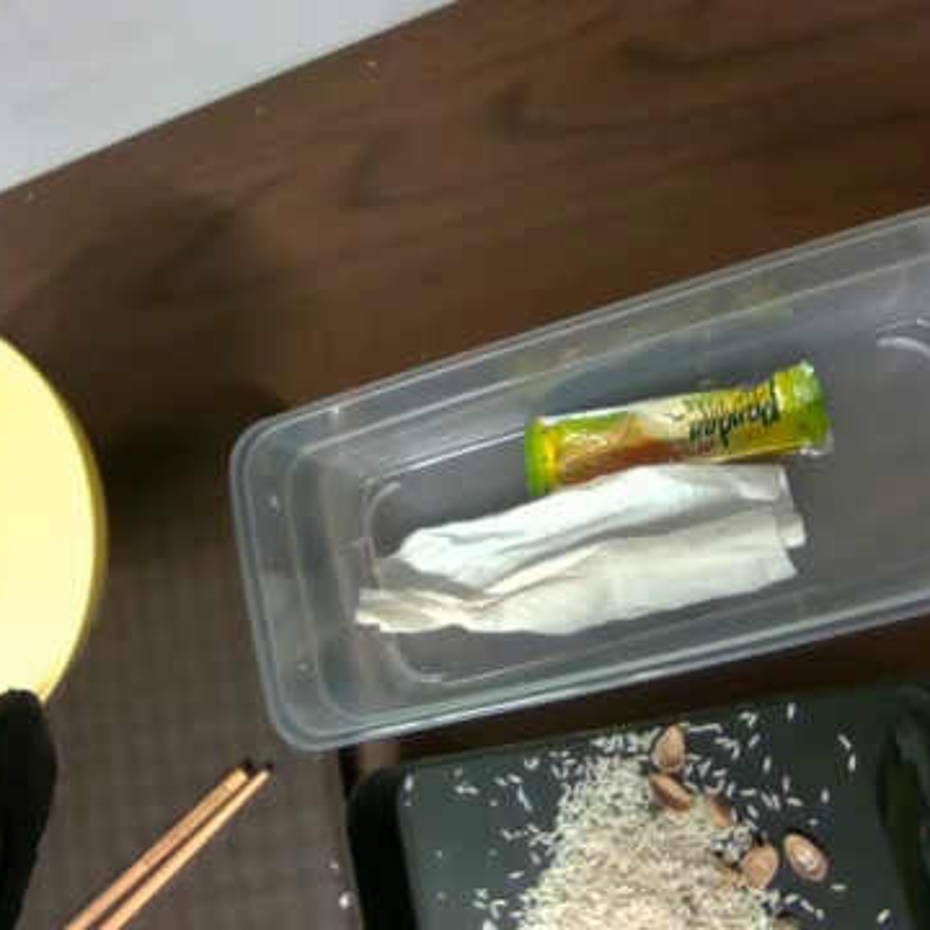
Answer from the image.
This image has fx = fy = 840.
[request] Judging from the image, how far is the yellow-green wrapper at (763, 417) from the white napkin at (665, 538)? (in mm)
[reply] 69 mm
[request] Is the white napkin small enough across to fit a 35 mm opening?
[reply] no
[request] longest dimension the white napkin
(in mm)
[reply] 194 mm
